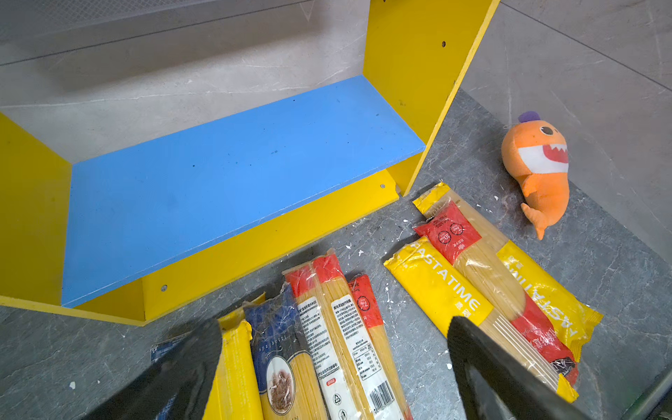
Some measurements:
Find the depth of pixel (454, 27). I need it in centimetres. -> Roughly 26.2 centimetres.
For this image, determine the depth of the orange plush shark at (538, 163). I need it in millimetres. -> 452 millimetres, roughly.
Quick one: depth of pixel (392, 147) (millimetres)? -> 370 millimetres from the camera.
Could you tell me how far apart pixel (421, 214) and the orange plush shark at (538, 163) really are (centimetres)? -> Somewhere around 23.6 centimetres.
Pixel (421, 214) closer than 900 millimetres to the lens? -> Yes.
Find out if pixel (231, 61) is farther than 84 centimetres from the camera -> No.
